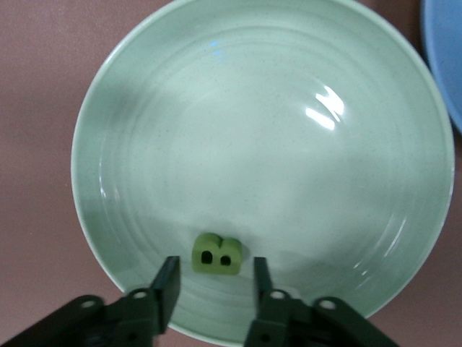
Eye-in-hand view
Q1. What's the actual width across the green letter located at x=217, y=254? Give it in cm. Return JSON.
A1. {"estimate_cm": 3.1}

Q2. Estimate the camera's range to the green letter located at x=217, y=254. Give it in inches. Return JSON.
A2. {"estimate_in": 6.7}

